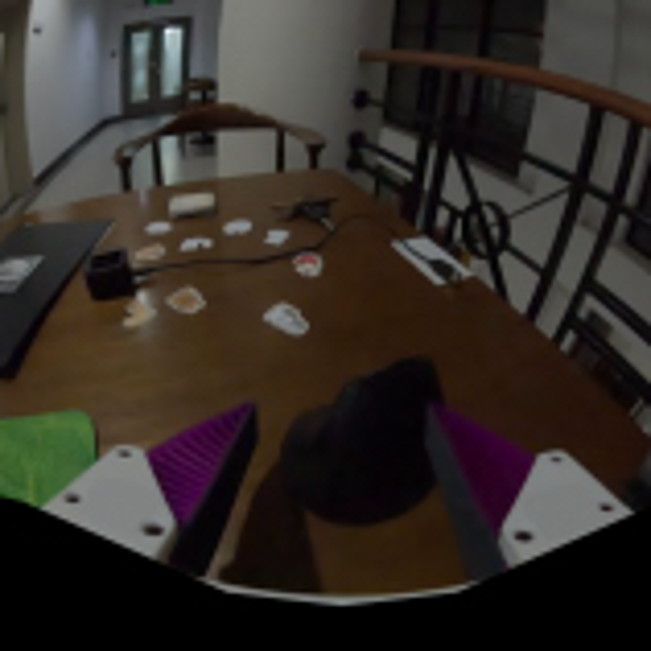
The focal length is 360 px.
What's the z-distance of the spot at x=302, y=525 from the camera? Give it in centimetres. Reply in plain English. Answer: The z-distance from the camera to the spot at x=302, y=525 is 18.3 cm.
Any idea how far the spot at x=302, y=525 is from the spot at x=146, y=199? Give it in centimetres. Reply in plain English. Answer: Straight-line distance, the spot at x=302, y=525 to the spot at x=146, y=199: 53.8 cm.
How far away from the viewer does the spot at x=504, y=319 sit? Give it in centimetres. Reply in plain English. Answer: The depth of the spot at x=504, y=319 is 33.8 cm.
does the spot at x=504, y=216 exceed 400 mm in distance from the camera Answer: yep
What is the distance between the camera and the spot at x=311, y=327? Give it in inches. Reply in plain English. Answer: Measured from the camera, the spot at x=311, y=327 is 12.4 in away.
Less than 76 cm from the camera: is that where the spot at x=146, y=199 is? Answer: yep
